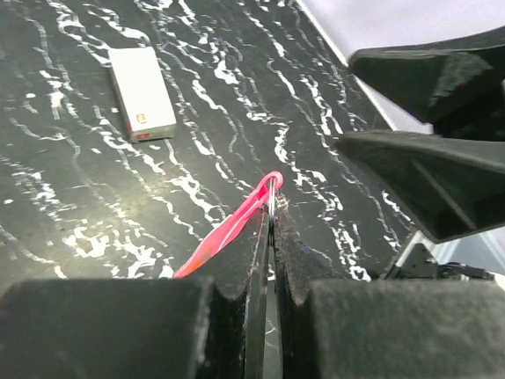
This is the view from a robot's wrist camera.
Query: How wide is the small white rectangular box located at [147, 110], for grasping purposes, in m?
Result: 0.058
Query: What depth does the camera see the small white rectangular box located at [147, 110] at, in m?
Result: 0.422
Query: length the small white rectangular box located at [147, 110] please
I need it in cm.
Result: 11.7
